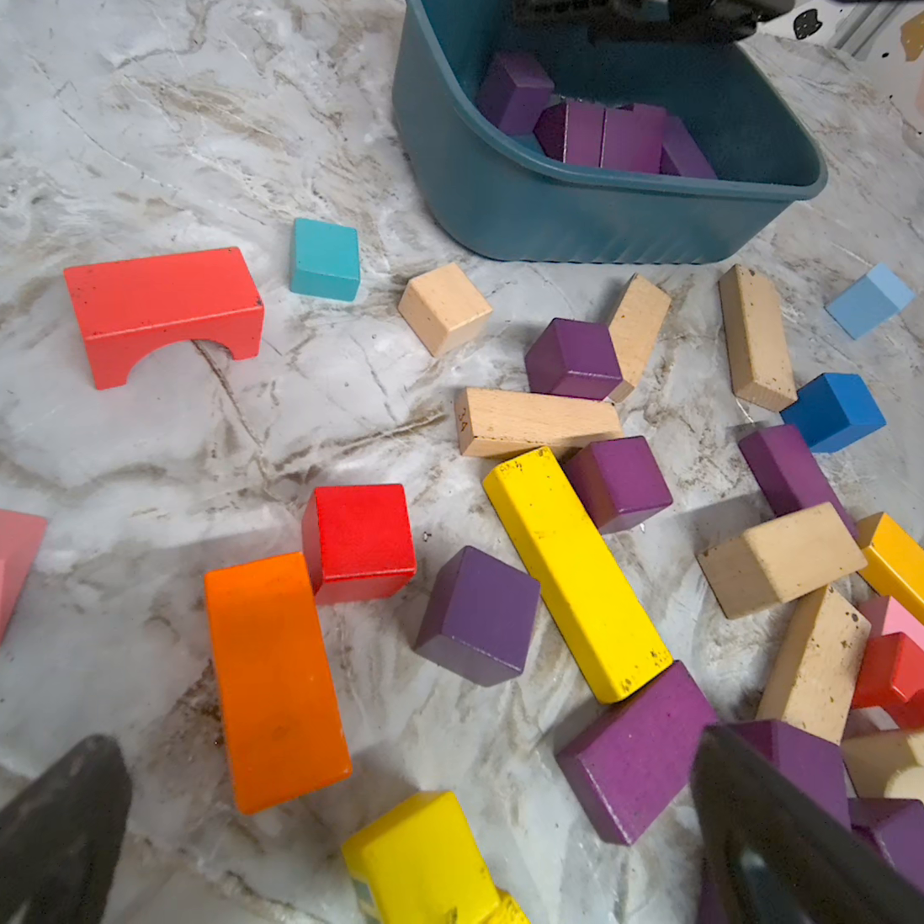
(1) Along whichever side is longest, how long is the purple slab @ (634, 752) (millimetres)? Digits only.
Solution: 58
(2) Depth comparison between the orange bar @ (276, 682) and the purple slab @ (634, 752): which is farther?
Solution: purple slab
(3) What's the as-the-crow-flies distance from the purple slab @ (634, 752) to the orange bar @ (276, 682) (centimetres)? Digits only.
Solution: 12.1
